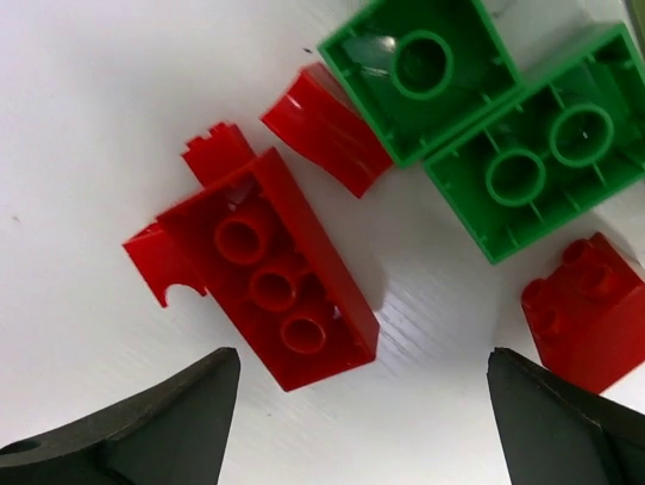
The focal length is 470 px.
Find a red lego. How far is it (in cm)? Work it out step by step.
Position in the image: (597, 321)
Opposite edges: (544, 364), (644, 273)
Apparent span = sqrt((644 - 544)^2 + (364 - 273)^2) = 135 px
Actual span: about 3.3 cm
Depth = focal length * actual span / apparent span = 470 * 3.3 / 135 = 11.5 cm
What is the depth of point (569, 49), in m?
0.099
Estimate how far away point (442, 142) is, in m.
0.103
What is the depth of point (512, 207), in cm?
11.6
